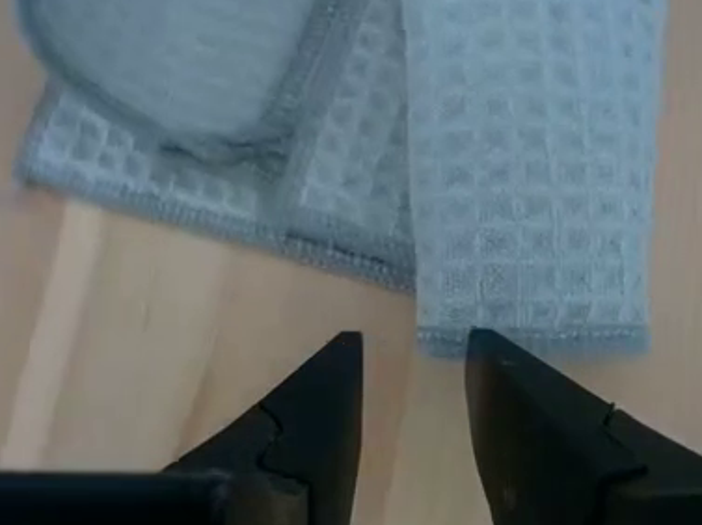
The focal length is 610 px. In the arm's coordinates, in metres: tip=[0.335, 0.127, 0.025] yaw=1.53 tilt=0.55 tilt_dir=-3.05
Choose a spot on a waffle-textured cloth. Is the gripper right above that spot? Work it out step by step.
Waffle-textured cloth: at (351, 94)
Spot straight below the gripper: (417, 361)
Offset right in the image ≈ -0.016 m
Offset up in the image ≈ 0.067 m
Image right, in the arm's axes = (cos(yaw), sin(yaw)) = (cos(1.53), sin(1.53)) = (0.041, 0.999)
Image up, in the arm's axes = (-sin(yaw), cos(yaw)) = (-0.999, 0.041)
Move = offset right × image right + offset up × image up = -0.016 × (0.041, 0.999) + 0.067 × (-0.999, 0.041) = (-0.068, -0.013) m
Goal = tip + move = (0.335, 0.127) + (-0.068, -0.013) = (0.267, 0.114) m
Length of the move = √((-0.068)² + (-0.013)²) = 0.069 m
Lined up (within 0.02 m)? 0.069 ≥ 0.02, so no
